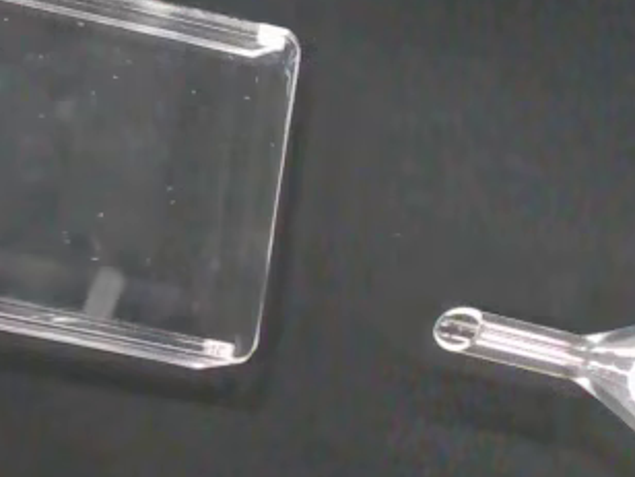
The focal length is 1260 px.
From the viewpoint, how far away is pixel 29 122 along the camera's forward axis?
0.315m

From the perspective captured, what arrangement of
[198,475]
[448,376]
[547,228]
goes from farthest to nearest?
[547,228] > [448,376] > [198,475]

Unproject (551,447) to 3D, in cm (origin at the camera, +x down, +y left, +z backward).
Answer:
(5.1, -5.7, -31.6)

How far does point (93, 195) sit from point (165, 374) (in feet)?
0.162

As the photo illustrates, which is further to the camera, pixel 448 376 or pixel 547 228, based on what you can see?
pixel 547 228

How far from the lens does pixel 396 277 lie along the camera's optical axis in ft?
1.062

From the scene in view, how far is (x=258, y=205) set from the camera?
322 mm

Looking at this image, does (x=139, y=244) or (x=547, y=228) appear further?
(x=547, y=228)

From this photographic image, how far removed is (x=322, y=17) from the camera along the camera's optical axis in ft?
1.148

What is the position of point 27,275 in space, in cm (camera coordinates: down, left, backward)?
(0.9, 7.0, -30.0)

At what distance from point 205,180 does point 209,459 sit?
72 millimetres

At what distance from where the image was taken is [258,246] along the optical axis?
1.041 feet

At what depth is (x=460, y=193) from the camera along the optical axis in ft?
1.110

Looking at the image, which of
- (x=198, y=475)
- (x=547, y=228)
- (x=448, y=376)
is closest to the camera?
(x=198, y=475)

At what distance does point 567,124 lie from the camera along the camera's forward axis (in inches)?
13.96

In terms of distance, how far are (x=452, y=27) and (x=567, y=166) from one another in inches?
2.01

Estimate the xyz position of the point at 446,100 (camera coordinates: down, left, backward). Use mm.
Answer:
(-38, -36, -349)

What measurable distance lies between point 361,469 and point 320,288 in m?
0.046

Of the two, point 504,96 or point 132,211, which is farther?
point 504,96

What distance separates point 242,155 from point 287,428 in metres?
0.072

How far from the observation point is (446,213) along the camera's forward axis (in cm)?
33.5

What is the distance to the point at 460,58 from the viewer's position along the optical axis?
0.355 meters

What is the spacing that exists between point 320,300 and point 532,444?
0.206 feet
